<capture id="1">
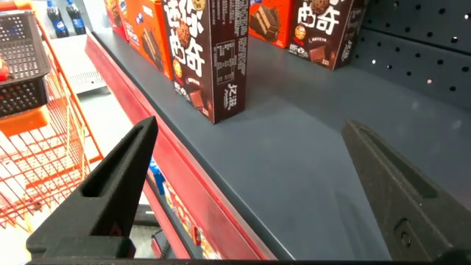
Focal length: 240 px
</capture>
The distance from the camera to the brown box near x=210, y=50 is 22cm.
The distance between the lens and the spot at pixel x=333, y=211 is 20cm.
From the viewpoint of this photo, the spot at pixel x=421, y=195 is 8cm away.
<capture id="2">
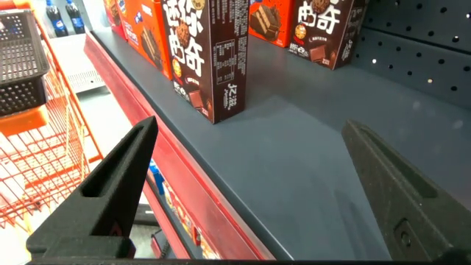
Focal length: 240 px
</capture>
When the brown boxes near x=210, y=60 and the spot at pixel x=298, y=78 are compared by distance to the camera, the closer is the brown boxes near x=210, y=60.
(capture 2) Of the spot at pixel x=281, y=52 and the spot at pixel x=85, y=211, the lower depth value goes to the spot at pixel x=85, y=211.
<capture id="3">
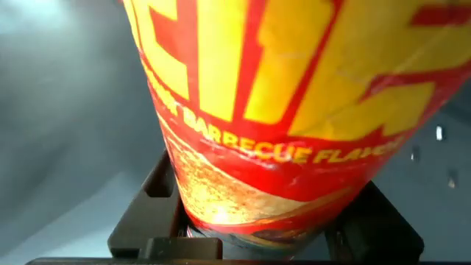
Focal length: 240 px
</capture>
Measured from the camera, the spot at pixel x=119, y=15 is 34cm away.
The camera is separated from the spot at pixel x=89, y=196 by 18cm.
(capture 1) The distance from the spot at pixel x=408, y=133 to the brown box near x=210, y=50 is 24cm.
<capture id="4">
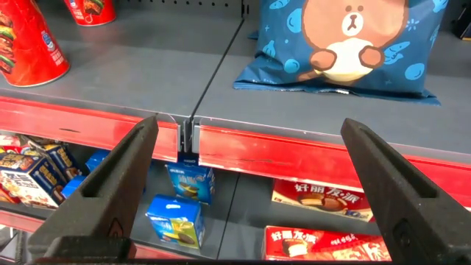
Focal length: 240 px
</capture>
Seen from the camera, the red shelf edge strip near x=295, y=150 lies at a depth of 23cm.
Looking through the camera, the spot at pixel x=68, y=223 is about 6cm away.
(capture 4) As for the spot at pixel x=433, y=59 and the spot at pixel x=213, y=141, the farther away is the spot at pixel x=433, y=59.
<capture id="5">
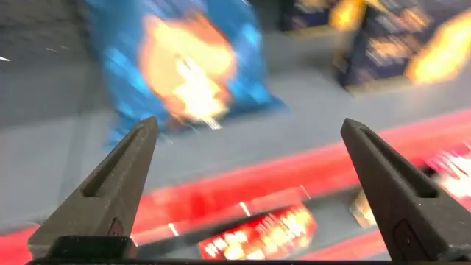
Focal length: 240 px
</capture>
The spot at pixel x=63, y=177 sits 24cm from the camera.
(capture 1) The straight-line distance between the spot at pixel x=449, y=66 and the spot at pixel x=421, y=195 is 34cm.
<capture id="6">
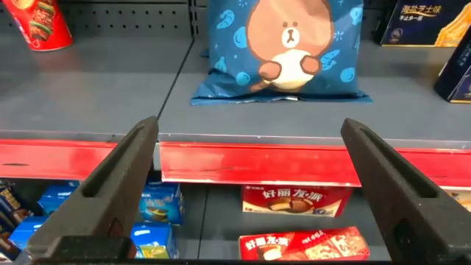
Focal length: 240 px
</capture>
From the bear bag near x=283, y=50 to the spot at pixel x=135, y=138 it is 21cm.
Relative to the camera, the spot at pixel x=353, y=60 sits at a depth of 28cm.
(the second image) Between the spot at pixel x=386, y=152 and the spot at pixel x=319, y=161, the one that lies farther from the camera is the spot at pixel x=319, y=161.
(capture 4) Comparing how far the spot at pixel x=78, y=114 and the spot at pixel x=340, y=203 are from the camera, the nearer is the spot at pixel x=78, y=114.
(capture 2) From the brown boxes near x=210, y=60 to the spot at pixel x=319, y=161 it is 15cm.
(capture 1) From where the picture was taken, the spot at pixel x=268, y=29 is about 46cm away.
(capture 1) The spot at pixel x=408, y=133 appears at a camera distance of 28cm.
